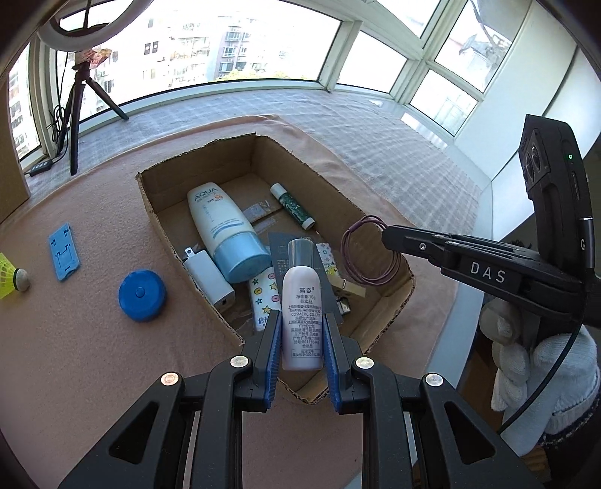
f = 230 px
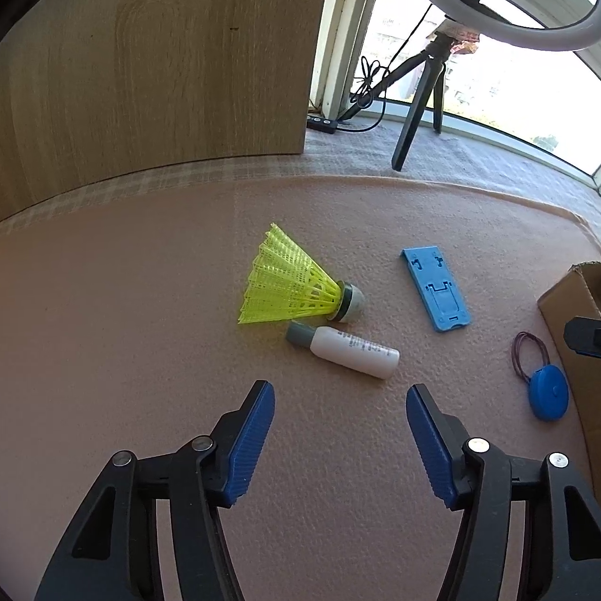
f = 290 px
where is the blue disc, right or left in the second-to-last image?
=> left
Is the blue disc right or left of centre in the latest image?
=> right
